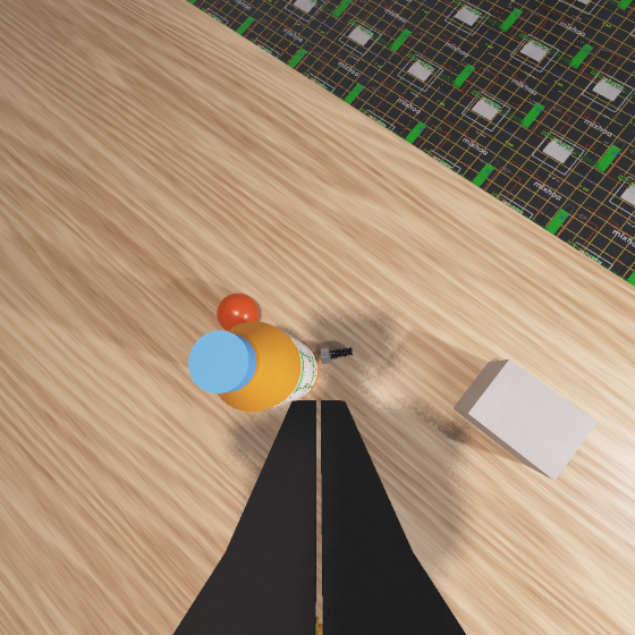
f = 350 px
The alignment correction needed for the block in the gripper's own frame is 15.8 cm to the right and 13.8 cm down.
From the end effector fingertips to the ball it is 24.9 cm.
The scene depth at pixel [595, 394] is 30.5 cm.
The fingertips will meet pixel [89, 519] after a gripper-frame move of 22.2 cm to the left, 27.8 cm down and 14.3 cm forward.
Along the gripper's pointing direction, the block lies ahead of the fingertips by 13.8 cm.
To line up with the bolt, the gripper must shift right.
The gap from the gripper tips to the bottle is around 9.4 cm.
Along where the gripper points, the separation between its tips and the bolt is 21.0 cm.
